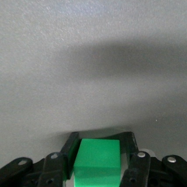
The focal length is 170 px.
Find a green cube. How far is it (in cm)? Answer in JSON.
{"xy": [96, 160], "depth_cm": 12.7}
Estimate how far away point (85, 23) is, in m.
0.127
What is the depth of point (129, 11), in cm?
12.4
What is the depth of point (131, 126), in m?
0.149
